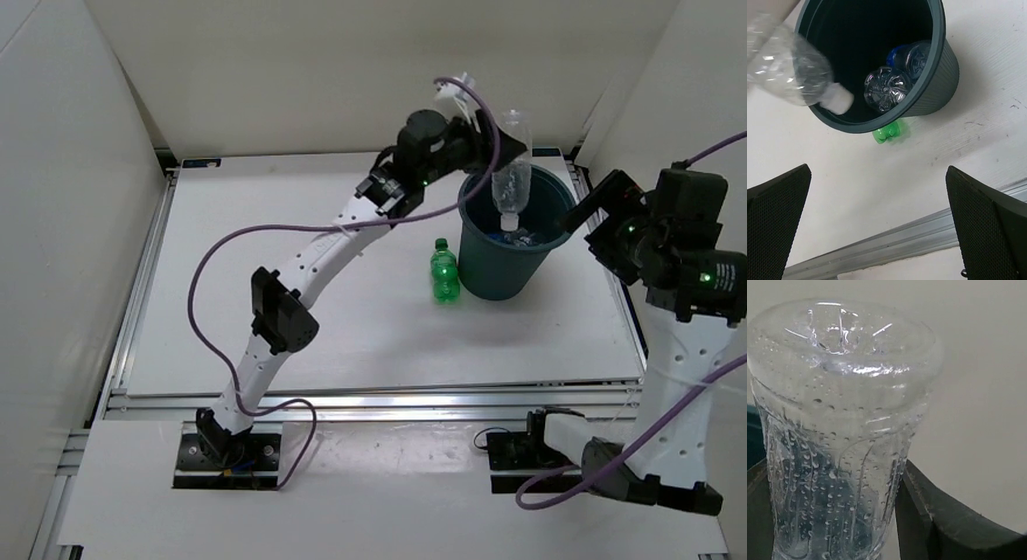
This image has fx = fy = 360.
Q: which of point (784, 458) and point (881, 325) does the camera see from farther away
A: Point (881, 325)
Q: Not the pixel distance, the real one: how far is point (934, 455) from point (852, 381)?
A: 49 cm
Q: Need depth of point (1013, 420) from the camera.
A: 51 cm
Q: Compared to point (753, 506), how much farther from the lens is point (934, 455)?
A: 48 cm
Q: How far is point (794, 441) from me, looking through this camera?
A: 10 cm
Q: Judging from the image, how far is point (1013, 420) from point (881, 325)?
A: 42 cm
